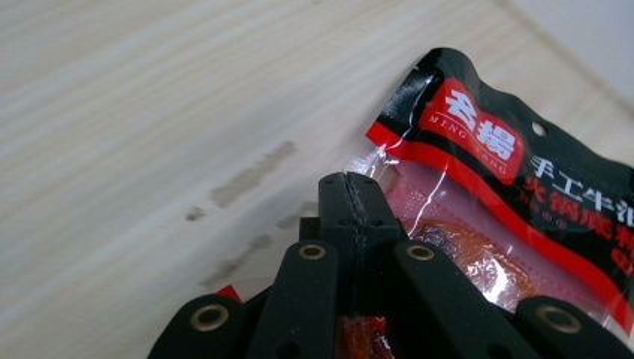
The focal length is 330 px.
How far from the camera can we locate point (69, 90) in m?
0.14

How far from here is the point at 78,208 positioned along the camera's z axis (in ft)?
0.40

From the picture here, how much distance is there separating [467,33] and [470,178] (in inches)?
3.67

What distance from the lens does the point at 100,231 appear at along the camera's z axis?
0.12 metres

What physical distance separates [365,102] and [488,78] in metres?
0.06

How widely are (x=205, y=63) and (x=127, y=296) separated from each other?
0.328 ft

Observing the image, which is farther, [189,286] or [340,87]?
[340,87]

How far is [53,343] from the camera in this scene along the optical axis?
0.11 meters

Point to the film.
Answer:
(516,195)

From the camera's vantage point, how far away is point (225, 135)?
134 millimetres

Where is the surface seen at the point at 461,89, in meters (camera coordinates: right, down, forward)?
(0.052, -0.033, 0.118)

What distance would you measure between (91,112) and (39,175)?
31 mm

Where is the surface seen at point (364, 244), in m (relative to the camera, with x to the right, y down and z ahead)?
(0.011, 0.015, 0.076)

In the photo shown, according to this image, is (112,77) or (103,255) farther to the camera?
(112,77)

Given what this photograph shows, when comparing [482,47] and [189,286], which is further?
[482,47]

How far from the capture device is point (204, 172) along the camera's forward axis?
12.9 cm

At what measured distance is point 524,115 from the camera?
13.1 cm

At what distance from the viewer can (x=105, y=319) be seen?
11.1cm
